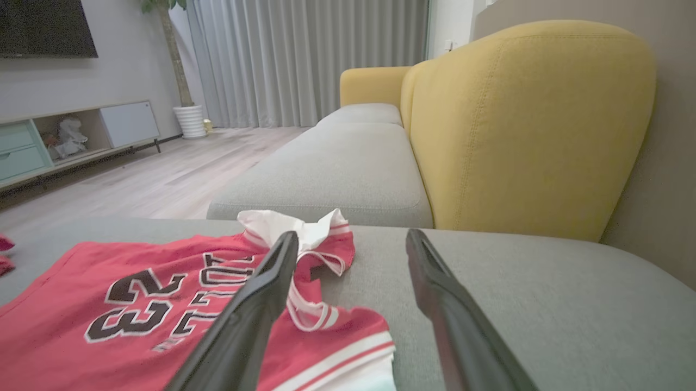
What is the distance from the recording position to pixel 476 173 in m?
0.488

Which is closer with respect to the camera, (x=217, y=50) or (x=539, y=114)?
(x=539, y=114)

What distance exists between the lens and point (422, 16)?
304.5 cm

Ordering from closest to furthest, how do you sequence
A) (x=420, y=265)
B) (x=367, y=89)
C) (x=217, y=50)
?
(x=420, y=265) < (x=367, y=89) < (x=217, y=50)

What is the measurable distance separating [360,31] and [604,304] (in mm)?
3754

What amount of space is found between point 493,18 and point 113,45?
3.237m

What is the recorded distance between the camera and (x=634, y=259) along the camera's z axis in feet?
1.209

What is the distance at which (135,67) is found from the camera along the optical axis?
2.668 meters

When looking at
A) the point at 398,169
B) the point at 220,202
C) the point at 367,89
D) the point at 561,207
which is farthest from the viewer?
the point at 367,89

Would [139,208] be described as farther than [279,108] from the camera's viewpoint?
No

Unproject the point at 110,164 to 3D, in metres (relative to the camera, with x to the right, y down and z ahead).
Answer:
(-2.128, -0.468, 2.326)

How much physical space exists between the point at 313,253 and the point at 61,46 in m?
3.081

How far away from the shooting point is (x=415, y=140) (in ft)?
3.578

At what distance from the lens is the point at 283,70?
3505mm

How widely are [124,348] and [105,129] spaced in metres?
2.689

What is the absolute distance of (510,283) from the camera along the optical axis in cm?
30.3

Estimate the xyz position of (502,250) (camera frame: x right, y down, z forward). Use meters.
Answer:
(0.215, 0.047, 0.370)

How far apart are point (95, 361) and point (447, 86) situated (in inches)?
28.70

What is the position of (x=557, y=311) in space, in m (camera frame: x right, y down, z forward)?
(0.212, 0.096, 0.265)

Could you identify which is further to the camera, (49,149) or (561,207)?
(49,149)

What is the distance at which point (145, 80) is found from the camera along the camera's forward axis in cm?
280.3

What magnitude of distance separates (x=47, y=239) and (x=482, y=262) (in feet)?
2.329

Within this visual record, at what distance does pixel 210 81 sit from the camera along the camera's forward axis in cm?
369.1
